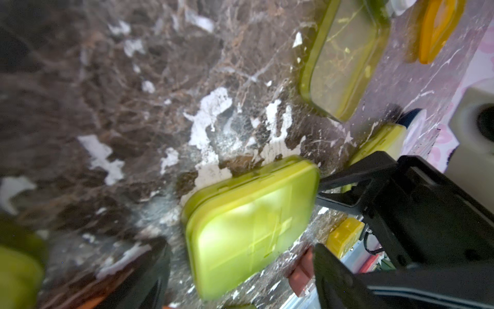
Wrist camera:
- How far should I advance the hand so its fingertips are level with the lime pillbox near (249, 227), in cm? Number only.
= 0.6
